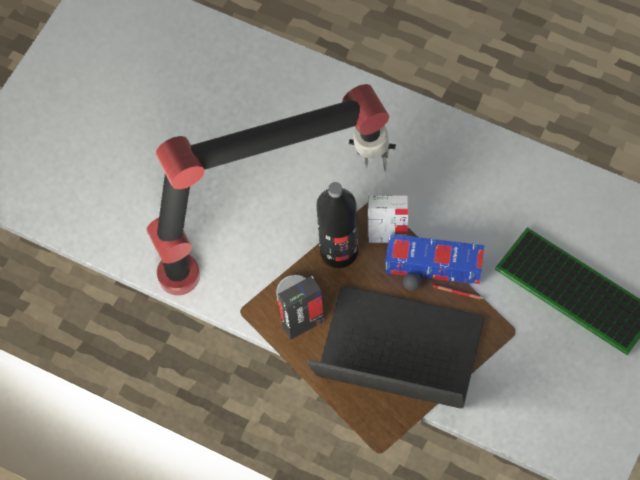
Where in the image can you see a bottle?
[337,226]

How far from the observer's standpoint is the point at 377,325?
3787 mm

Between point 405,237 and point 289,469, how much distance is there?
86.8 cm

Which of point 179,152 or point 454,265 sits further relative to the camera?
point 454,265

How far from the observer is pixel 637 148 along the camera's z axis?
15.635 feet

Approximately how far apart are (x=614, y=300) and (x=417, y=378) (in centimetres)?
48.4

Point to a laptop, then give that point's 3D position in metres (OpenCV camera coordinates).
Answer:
(400, 347), at (0.180, 0.241, 3.761)

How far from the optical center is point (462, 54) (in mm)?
4926

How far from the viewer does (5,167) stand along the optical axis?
402.0 centimetres

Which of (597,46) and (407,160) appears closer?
(407,160)

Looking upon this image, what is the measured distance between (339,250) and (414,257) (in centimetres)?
17.1

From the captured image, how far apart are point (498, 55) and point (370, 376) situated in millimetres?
1675

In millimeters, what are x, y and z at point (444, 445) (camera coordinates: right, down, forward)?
(326, 538, 4396)

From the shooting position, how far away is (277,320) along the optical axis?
150.18 inches

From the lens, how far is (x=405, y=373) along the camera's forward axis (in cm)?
373.2

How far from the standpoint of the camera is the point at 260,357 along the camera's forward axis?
178.15 inches

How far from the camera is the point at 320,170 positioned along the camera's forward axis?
398.5 cm

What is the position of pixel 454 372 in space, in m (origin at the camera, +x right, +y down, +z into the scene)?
(0.299, 0.294, 3.729)

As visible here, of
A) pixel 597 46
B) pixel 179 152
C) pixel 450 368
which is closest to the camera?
pixel 179 152
